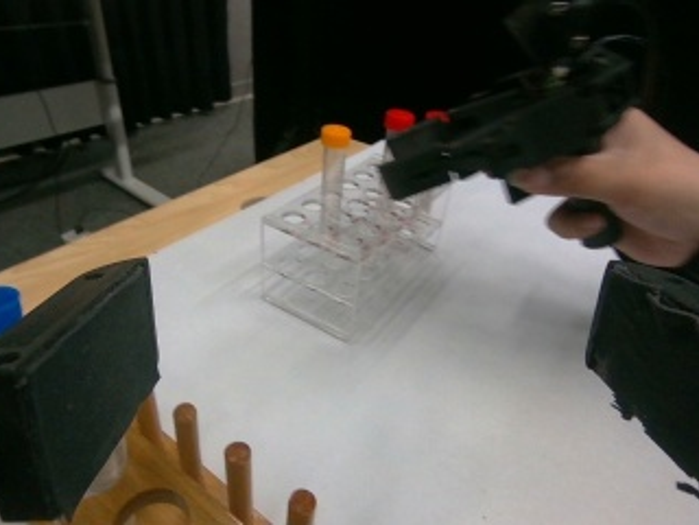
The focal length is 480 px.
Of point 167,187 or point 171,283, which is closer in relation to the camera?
point 171,283

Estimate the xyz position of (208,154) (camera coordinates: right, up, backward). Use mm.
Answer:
(-644, 493, -2136)

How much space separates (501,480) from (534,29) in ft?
0.785

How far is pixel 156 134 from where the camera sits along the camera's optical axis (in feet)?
7.447

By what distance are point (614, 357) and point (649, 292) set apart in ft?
0.048

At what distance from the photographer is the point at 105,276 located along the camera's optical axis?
8.1 centimetres

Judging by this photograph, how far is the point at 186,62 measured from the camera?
233.0cm

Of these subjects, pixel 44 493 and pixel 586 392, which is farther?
pixel 586 392

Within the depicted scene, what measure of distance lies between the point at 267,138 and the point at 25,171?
1.032 meters

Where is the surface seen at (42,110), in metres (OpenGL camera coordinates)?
(-1.005, 0.497, -1.498)

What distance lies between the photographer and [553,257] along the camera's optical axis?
45.4 cm

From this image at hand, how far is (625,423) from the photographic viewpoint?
301 millimetres

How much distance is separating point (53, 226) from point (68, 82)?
28.94 inches

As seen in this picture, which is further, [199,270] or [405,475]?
[199,270]

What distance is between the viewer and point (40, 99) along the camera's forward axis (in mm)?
1471

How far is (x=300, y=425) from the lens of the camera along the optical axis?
0.277 meters

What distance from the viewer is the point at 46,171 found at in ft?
6.050

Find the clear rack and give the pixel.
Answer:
[346,257]
